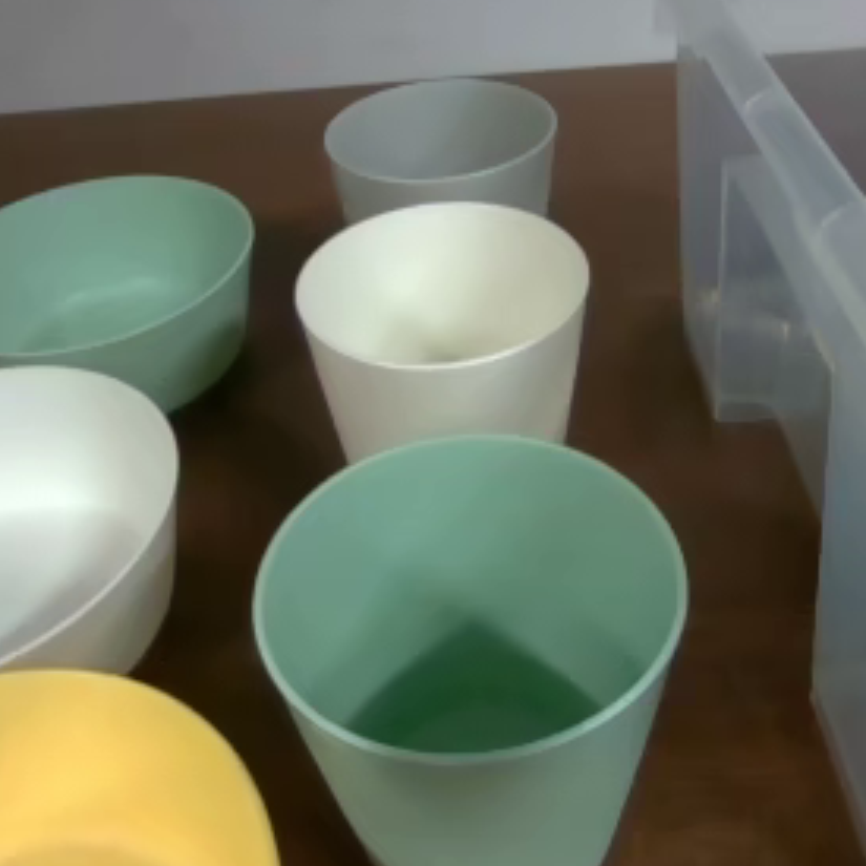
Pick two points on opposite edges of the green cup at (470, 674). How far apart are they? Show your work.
True size ≈ 7.3 cm
Opposite edges: (252, 605), (645, 729)
Apparent size = √((645 − 252)² + (729 − 605)²) = 412 px
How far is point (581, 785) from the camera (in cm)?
17.7
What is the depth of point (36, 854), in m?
0.234
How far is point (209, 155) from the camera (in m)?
0.538
